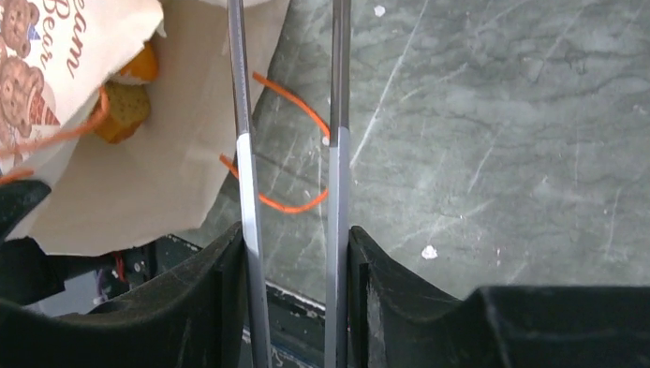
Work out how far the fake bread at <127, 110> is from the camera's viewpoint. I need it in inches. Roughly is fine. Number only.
13
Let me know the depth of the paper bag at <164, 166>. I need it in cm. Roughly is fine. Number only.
36
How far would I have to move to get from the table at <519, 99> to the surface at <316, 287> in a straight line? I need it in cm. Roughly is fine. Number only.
21
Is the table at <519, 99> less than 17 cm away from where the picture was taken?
no
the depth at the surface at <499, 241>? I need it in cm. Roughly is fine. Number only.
25
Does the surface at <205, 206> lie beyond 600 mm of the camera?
no
